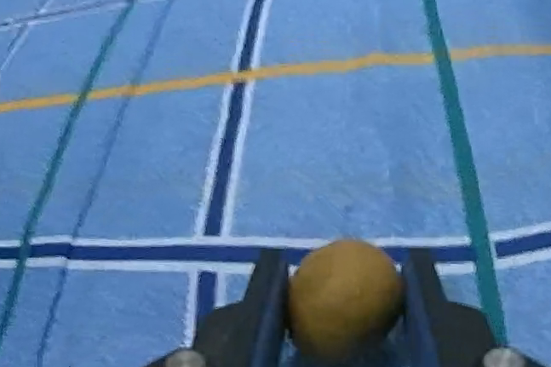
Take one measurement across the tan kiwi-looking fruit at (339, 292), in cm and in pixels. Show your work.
Actual size ≈ 2.3 cm
Edge pixels: (315, 250), (367, 342)
Size in pixels = √((367 − 315)² + (342 − 250)²) = 106 px
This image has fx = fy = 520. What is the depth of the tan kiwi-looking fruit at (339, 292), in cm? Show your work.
Depth = focal length × actual size / size in pixels = 520 × 2.3 / 106 = 11.3 cm
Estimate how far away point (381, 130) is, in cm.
17.1
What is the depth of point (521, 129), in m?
0.163
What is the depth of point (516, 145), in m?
0.160
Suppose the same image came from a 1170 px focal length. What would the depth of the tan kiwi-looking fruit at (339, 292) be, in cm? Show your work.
Depth = focal length × actual size / size in pixels = 1170 × 2.3 / 106 = 25.4 cm
